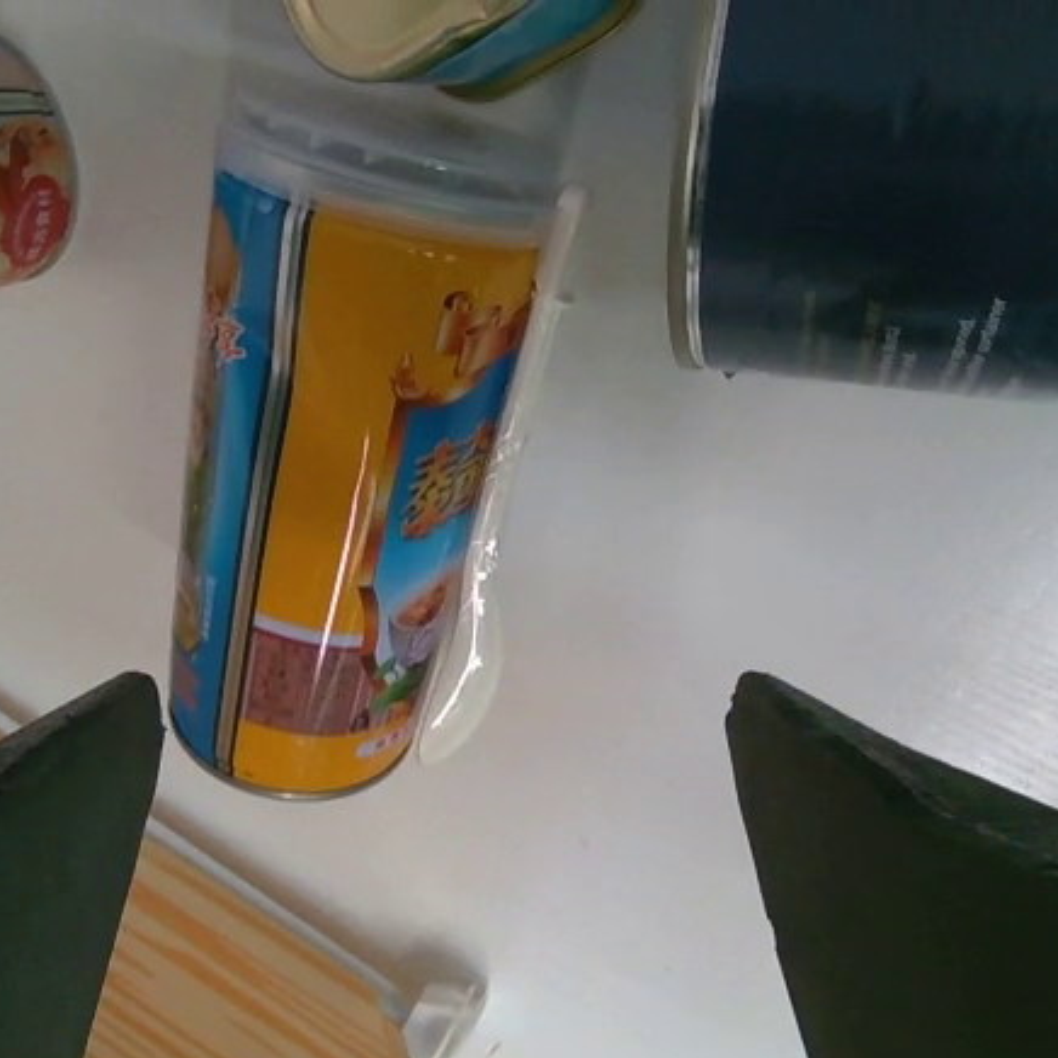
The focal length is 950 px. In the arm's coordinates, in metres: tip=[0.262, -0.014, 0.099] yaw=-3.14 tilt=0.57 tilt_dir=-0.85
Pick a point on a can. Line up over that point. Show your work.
Can: at (957, 200)
Spot straight below the gripper: (593, 488)
Error right in the picture: about 0.059 m
Error up in the picture: about 0.073 m
Picture right, in the arm's axes = (cos(yaw), sin(yaw)) = (cos(-3.14), sin(-3.14)) = (-1.000, -0.002)
Picture up, in the arm's axes = (-sin(yaw), cos(yaw)) = (0.002, -1.000)
Move = error right * picture right + error up * picture up = 0.059 * (-1.000, -0.002) + 0.073 * (0.002, -1.000) = (-0.059, -0.073) m
Target = tip + move = (0.262, -0.014) + (-0.059, -0.073) = (0.203, -0.087) m
Length of the move = sqrt((-0.059)^2 + (-0.073)^2) = 0.094 m
Already lined up (within 0.02 m)? 0.094 >= 0.02, so no
